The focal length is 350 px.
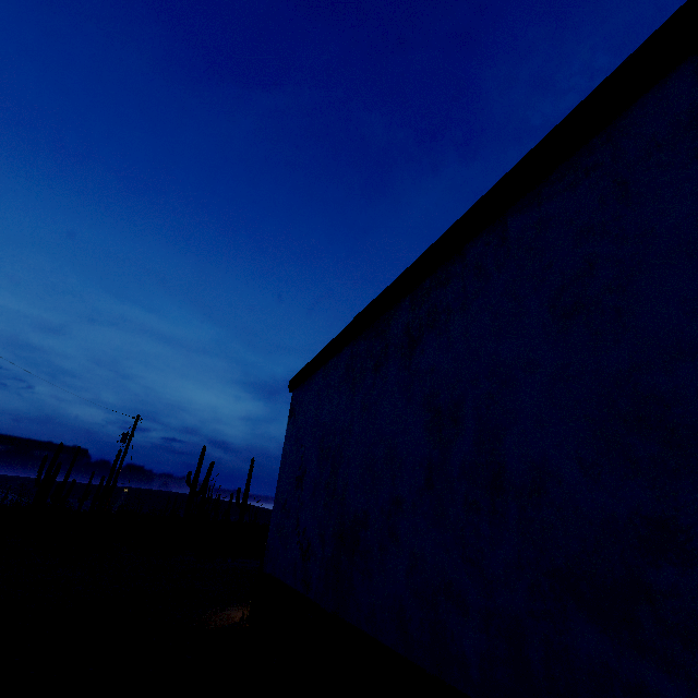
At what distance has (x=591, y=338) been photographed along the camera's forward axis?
74.7 inches

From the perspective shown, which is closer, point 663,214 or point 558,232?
point 663,214

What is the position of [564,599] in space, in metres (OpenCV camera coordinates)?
(1.03, 1.20, 1.67)

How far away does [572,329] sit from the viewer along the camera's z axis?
2014 millimetres

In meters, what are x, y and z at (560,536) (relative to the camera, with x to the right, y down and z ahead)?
(1.07, 0.95, 1.77)

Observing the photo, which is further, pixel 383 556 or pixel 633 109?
pixel 383 556

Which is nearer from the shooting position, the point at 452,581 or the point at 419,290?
the point at 452,581

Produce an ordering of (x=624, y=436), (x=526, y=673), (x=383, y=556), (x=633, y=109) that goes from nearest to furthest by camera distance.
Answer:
(x=624, y=436) < (x=526, y=673) < (x=633, y=109) < (x=383, y=556)

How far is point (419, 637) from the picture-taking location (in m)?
2.41

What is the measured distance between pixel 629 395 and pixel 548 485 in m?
0.63

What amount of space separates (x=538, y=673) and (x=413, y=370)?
2.20 m

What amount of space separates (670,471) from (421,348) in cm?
209

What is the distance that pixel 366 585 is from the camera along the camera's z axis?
3.12 metres

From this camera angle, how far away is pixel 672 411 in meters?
1.49

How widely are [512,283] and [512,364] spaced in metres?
0.63

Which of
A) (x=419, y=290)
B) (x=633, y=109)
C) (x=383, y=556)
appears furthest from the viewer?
(x=419, y=290)

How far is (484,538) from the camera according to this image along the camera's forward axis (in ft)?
7.08

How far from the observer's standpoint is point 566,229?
7.34 ft

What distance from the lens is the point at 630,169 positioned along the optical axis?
196 centimetres

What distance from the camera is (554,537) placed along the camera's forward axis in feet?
5.87

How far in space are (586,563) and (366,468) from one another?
7.42 feet

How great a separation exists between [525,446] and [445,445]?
2.33 ft

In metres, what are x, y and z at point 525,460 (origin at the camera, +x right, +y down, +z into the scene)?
(1.04, 0.66, 2.05)
